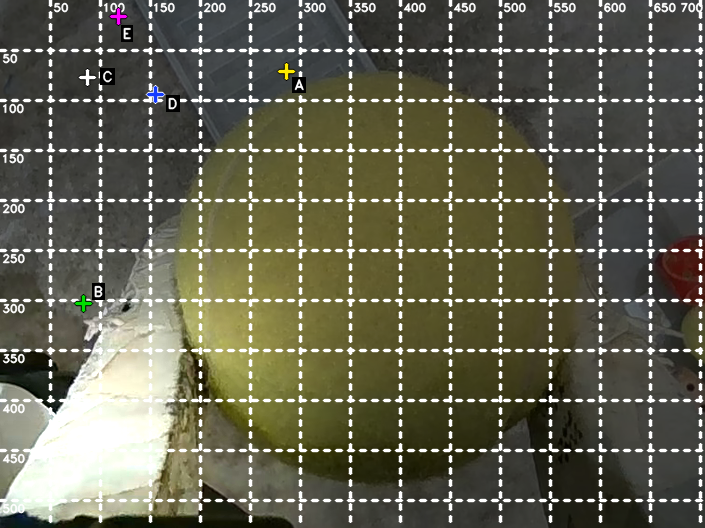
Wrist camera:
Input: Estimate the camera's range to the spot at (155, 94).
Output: I'd say 25 inches.
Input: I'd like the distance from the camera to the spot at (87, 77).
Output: 25 inches from the camera.
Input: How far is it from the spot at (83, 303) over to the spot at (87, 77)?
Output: 10 inches
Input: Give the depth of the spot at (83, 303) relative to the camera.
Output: Estimated at 25 inches.
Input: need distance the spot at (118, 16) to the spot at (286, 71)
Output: Close to 8 inches.
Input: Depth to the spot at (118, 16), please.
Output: 25 inches or so.
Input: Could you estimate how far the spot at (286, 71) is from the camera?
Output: Roughly 25 inches.
